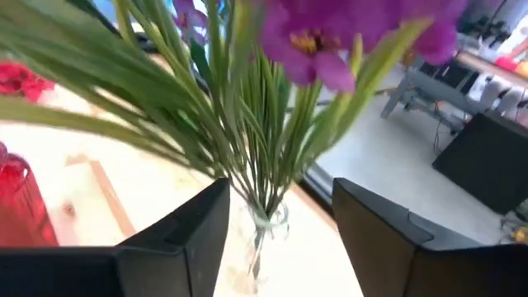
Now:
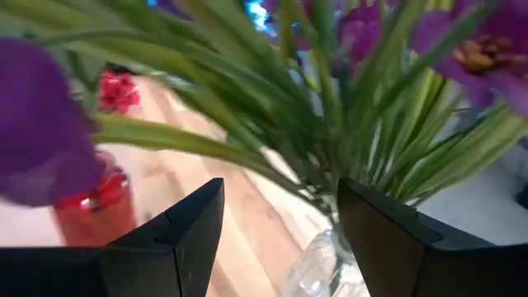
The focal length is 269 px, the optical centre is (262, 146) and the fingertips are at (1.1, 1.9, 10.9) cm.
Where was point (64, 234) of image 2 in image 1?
out of view
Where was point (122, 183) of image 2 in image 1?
[23, 172]
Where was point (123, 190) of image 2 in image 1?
[25, 180]
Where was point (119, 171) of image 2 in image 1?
[17, 159]
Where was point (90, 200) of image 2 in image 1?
out of view
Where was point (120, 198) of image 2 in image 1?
[21, 188]
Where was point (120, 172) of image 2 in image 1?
[18, 160]
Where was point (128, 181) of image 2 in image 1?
[28, 170]
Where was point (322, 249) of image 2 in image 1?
[242, 221]
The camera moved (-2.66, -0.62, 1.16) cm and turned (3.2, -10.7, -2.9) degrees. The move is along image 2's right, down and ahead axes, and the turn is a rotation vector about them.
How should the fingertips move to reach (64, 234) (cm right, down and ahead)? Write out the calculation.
In image 1: out of view, so can't triangulate
Estimated depth ≈ 20.0 cm
Right of the camera ≈ -14.9 cm
Down from the camera ≈ 6.7 cm
From the fingertips = (right, down, depth) − fingertips = (-14.9, 6.7, 20.0) − (1.1, 1.9, 10.9) = (-16.0, 4.8, 9.1) cm
Would the fingertips close on that exact spot? no
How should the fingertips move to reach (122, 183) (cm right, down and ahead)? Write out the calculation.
In image 1: (23, 172)
Lens distortion: small, but the shift is too small to rely on once the turn is undone
Estimated depth ≈ 20.1 cm
Right of the camera = (x − centre x) × depth ÷ focal length = (122 − 262) × 20.1 ÷ 269 = -10.5 cm
Down from the camera = (y − centre y) × depth ÷ focal length = (183 − 146) × 20.1 ÷ 269 = 2.8 cm
From the fingertips = (right, down, depth) − fingertips = (-10.5, 2.8, 20.1) − (1.1, 1.9, 10.9) = (-11.6, 0.9, 9.2) cm
Would the fingertips close on that exact spot? no
